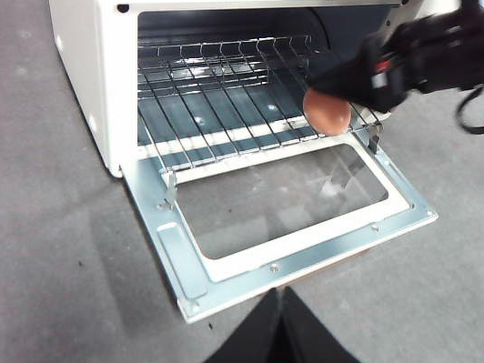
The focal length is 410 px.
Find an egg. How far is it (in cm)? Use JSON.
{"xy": [327, 112], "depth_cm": 41.9}
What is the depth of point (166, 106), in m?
0.47
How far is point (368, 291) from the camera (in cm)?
42.2
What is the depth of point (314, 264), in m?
0.37
